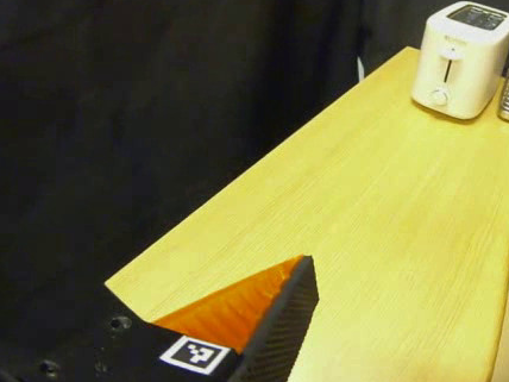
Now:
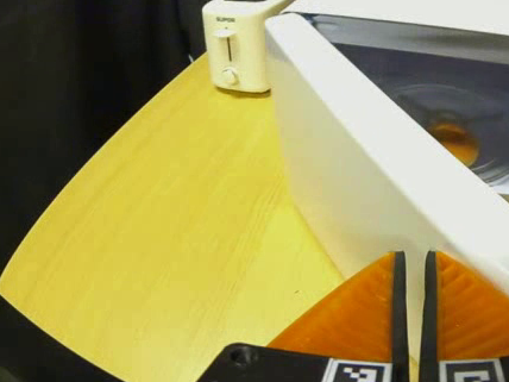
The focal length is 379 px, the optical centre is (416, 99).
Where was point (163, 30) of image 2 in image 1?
[343, 23]
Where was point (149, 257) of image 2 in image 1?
[353, 283]
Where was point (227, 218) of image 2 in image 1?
[445, 251]
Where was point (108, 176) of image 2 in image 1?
[295, 178]
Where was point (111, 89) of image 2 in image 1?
[279, 74]
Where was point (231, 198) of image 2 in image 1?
[447, 229]
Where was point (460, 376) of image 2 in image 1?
on the gripper
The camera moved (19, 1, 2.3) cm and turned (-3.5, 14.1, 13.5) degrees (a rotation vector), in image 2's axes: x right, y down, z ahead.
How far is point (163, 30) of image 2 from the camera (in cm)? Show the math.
Same point in image 1: (343, 23)
Lens distortion: too large to triangulate
Depth by eye ~ 76.1 cm
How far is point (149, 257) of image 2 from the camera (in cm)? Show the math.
Same point in image 1: (353, 283)
Lens distortion: too large to triangulate
Depth by eye ~ 29.6 cm
